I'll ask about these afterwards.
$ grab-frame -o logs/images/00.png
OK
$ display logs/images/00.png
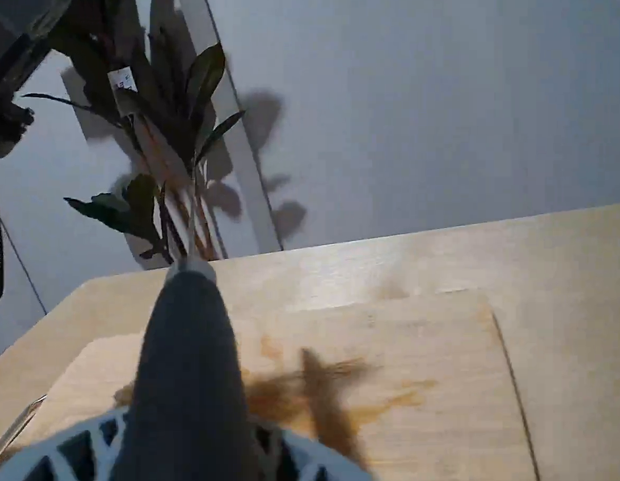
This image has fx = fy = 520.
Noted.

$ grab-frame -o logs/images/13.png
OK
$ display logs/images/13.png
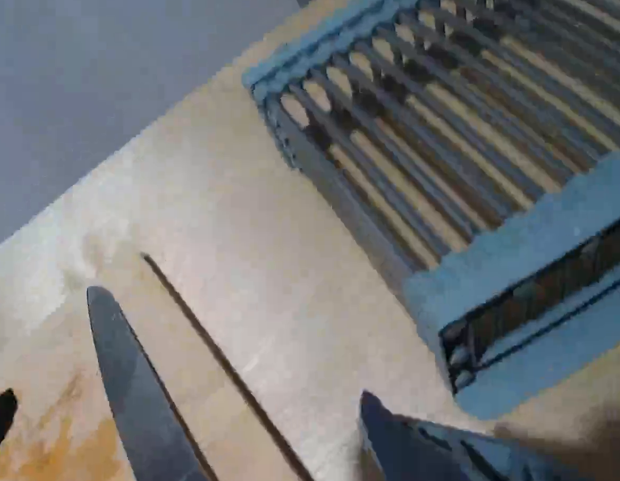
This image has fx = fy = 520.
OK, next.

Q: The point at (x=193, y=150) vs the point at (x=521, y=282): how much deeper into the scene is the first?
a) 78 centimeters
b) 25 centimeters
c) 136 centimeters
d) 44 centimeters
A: b)
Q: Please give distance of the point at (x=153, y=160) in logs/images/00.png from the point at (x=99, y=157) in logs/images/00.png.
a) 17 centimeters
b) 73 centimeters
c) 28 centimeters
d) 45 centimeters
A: c)
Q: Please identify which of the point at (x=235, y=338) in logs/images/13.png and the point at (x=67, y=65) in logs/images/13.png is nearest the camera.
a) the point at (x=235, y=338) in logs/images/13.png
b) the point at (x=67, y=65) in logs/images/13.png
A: a)
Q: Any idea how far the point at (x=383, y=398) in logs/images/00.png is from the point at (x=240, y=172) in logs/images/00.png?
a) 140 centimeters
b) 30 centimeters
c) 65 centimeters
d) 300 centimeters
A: a)
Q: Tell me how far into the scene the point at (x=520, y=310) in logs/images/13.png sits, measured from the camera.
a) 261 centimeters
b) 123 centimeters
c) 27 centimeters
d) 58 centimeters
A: c)
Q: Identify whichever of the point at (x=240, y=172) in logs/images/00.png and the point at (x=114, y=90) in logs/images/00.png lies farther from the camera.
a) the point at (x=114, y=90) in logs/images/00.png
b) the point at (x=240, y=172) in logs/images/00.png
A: b)
